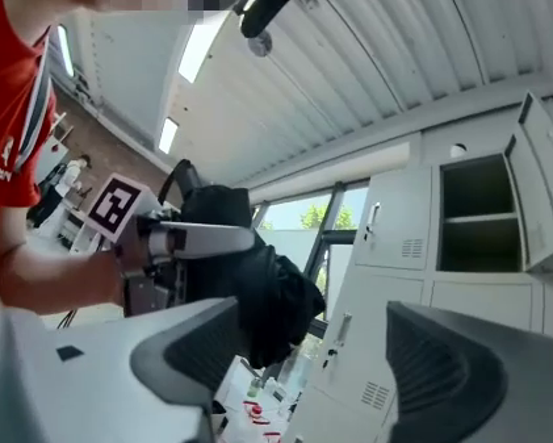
Of the umbrella @ (x=262, y=280) and the spot at pixel (x=484, y=175), which is a longer way from the camera? Use a full sentence.

Out of the umbrella @ (x=262, y=280) and the spot at pixel (x=484, y=175), the one further from the camera is the spot at pixel (x=484, y=175).

the spot at pixel (x=344, y=306) further than 100 centimetres from cam

no

Taking the spot at pixel (x=382, y=339) as the reference, how far behind it is the spot at pixel (x=338, y=204) in depth? Roughly is fine. Use a full sentence.

Along the optical axis, the spot at pixel (x=338, y=204) is offset behind the spot at pixel (x=382, y=339) by 158 centimetres.

Could you estimate how far the spot at pixel (x=434, y=117) is from the camera? Roughly is fine. Use a full sentence.

In this image, the depth of the spot at pixel (x=434, y=117) is roughly 110 centimetres.

is the spot at pixel (x=373, y=346) further away than 25 centimetres from cam

yes

Kindly provide the distance between the spot at pixel (x=373, y=346) and the umbrella @ (x=262, y=280). Roughly is fine. Use a full sentence.

The distance from the spot at pixel (x=373, y=346) to the umbrella @ (x=262, y=280) is 52 centimetres.

